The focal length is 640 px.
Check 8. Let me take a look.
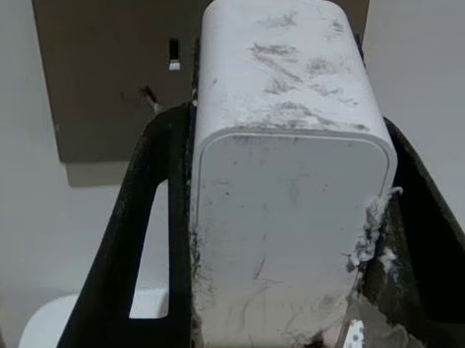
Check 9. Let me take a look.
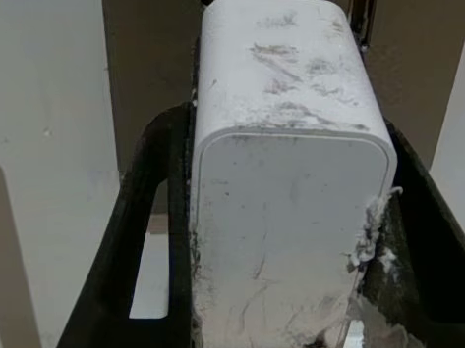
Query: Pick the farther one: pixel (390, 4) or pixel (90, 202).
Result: pixel (90, 202)
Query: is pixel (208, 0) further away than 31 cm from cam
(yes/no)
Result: No.
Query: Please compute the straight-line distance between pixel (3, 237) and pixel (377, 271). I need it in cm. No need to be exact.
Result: 14
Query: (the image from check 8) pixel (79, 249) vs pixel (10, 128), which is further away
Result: pixel (79, 249)
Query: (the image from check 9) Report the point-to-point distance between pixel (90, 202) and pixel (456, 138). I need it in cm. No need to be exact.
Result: 11
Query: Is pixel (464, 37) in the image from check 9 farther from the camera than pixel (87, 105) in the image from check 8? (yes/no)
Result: No.
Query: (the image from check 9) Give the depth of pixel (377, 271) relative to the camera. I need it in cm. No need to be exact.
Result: 10
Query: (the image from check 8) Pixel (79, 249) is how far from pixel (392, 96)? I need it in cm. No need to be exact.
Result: 12
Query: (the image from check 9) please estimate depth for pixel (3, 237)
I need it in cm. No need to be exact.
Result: 20
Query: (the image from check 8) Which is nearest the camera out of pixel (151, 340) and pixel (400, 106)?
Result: pixel (151, 340)
